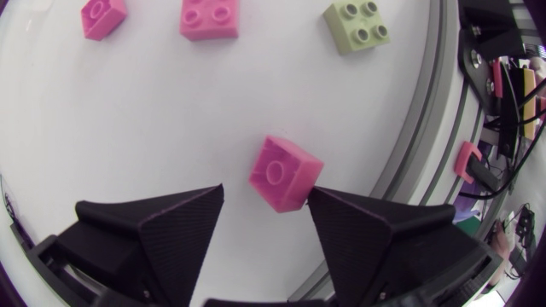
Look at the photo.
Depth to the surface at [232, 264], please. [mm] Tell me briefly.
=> About 149 mm from the camera.
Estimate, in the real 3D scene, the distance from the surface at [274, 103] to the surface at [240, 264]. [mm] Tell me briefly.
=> roughly 144 mm
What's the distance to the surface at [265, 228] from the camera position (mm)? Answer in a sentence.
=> I'd say 140 mm.
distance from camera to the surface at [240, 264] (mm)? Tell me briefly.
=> Somewhere near 150 mm.
